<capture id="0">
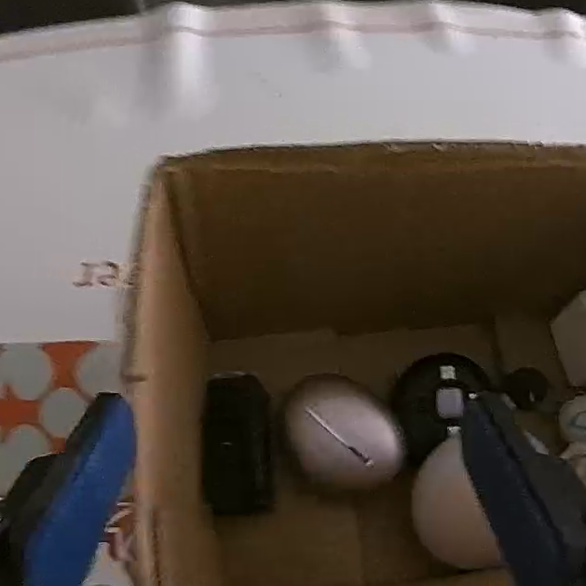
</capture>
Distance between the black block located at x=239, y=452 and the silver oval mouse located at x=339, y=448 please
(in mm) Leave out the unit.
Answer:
46
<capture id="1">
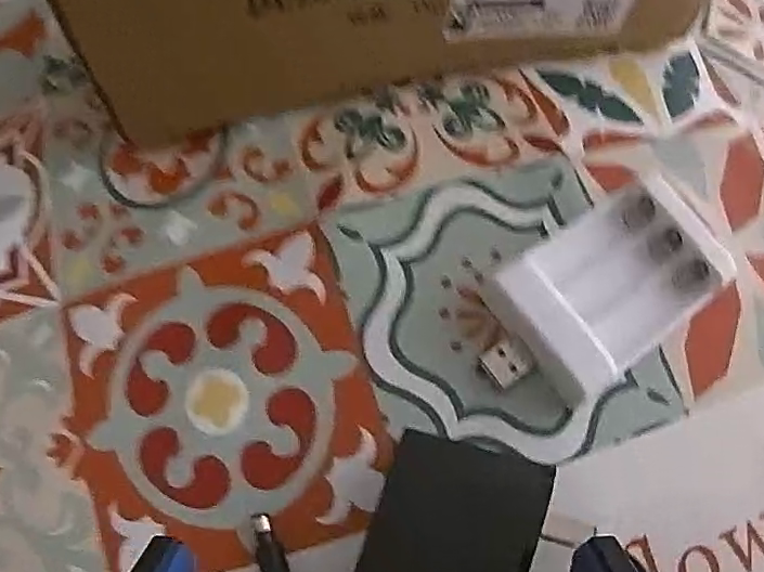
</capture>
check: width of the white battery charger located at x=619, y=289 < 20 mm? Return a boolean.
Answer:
false
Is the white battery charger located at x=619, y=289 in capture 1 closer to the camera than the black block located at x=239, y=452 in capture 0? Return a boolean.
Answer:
true
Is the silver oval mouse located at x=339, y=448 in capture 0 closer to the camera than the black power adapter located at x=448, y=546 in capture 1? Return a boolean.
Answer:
false
